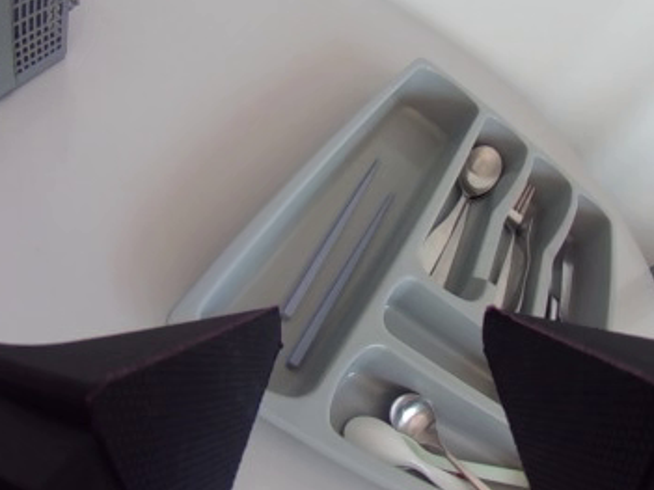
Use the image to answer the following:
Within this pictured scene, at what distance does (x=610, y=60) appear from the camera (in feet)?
1.697

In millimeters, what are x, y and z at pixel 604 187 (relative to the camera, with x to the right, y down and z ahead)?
(526, -103, 678)

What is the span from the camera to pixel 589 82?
56.0 centimetres

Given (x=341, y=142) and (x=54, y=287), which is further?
(x=341, y=142)

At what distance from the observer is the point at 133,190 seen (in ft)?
0.875

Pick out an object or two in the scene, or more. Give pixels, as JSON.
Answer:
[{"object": "organizer", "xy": [241, 282]}]

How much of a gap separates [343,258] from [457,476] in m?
0.172

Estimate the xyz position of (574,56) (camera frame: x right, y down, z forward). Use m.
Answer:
(0.390, -0.299, 0.543)

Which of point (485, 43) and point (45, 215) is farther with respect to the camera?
point (485, 43)

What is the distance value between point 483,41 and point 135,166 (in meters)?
0.572

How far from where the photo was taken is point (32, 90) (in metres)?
0.267

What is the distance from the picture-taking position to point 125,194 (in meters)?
0.263

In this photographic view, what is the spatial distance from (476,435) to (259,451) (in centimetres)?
14.0

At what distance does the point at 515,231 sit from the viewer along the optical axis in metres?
0.390

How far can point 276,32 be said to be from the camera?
0.428 meters

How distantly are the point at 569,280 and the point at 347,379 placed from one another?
0.275m

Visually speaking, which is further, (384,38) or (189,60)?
(384,38)

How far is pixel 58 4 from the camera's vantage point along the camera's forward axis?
231mm
